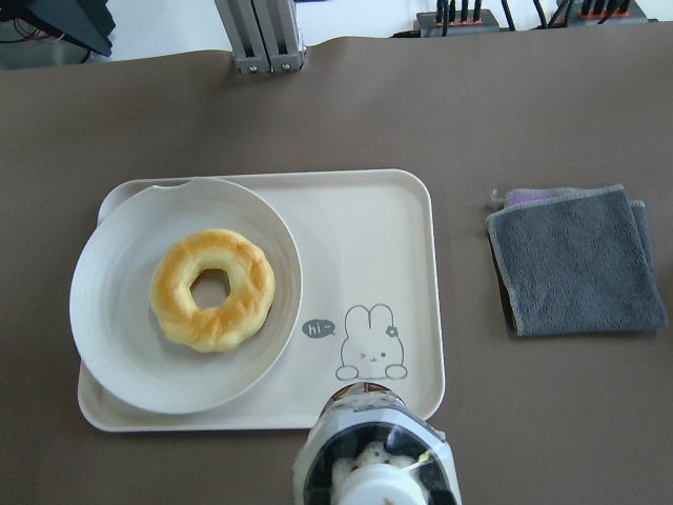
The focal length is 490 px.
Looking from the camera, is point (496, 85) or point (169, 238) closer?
point (169, 238)

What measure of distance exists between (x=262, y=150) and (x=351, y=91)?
10.7 centimetres

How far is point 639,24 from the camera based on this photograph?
48.3 centimetres

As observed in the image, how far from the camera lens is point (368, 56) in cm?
49.1

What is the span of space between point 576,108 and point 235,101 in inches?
13.06

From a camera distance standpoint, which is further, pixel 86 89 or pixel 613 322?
pixel 86 89

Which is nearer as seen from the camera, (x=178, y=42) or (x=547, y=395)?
(x=547, y=395)

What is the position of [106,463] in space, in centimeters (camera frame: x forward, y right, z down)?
(40.3, -19.2, 17.7)

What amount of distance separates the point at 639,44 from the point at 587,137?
11.8cm

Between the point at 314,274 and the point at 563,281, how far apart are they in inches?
8.36

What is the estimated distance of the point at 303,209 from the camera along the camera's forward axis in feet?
1.476

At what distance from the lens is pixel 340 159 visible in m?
0.463

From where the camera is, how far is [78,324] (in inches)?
16.07

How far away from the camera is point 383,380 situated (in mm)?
404

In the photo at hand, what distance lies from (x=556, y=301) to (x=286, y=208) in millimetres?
248

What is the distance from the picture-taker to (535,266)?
41.6cm

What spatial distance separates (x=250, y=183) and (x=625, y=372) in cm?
36.2

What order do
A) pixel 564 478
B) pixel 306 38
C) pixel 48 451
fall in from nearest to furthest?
1. pixel 564 478
2. pixel 48 451
3. pixel 306 38

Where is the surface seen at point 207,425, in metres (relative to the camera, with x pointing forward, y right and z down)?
(0.400, -0.107, 0.144)

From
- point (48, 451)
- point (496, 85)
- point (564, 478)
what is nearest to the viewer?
point (564, 478)

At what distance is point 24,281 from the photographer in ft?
1.477

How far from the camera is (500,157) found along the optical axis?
1.492ft

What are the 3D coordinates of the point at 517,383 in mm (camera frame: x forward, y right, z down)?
(401, 149, 109)
